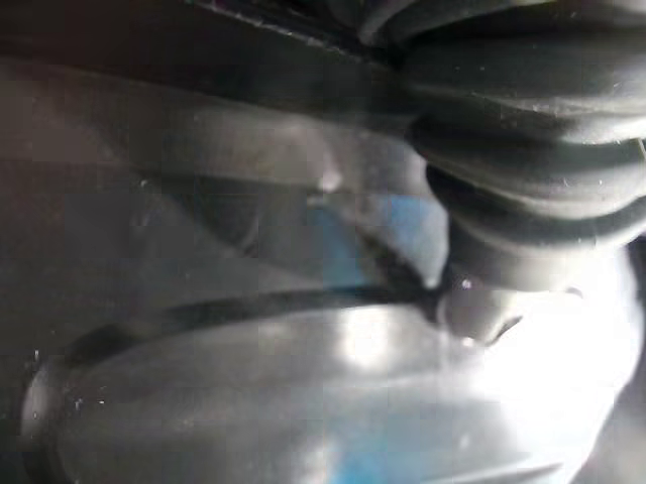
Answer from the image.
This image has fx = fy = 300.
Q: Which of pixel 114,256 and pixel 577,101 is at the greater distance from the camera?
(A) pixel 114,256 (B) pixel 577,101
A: (A) pixel 114,256
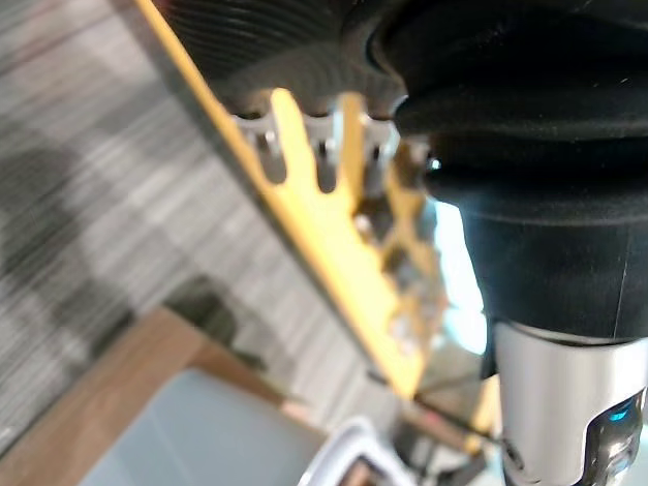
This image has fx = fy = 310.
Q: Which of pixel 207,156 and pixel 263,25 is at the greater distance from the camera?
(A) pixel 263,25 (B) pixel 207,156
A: (B) pixel 207,156
